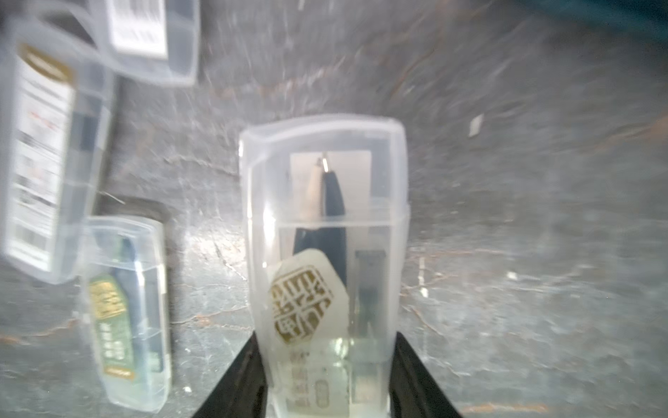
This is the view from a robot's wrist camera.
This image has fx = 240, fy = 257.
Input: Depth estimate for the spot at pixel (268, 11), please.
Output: 11.1cm.
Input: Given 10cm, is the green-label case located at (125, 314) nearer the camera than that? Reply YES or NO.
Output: NO.
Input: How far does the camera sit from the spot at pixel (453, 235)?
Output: 13.4cm.
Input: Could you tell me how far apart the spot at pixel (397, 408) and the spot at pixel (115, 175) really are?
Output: 17.7cm.
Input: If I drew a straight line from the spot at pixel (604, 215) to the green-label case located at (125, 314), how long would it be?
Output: 27.2cm.
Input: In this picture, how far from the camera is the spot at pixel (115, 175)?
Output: 13.6cm.
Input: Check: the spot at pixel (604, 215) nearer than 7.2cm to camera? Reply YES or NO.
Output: NO.
